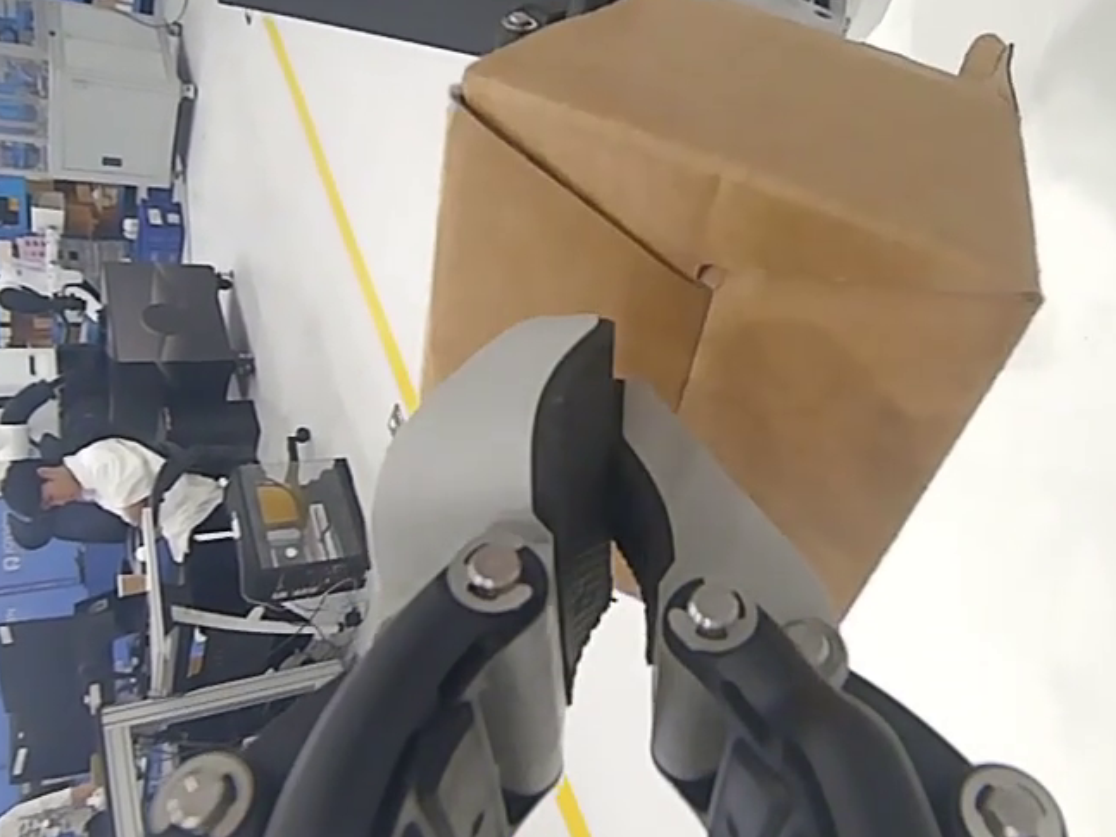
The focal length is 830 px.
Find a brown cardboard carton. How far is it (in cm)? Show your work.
Location: (802, 235)
Opposite edges: (465, 74), (1000, 370)
Apparent size = √((1000 - 465)² + (370 - 74)²) = 611 px
Physical size ≈ 10.3 cm
Depth = focal length × physical size / apparent size = 830 × 10.3 / 611 = 14.0 cm
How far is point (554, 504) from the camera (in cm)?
10.6
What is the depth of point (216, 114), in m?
4.830
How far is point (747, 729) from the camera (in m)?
0.080
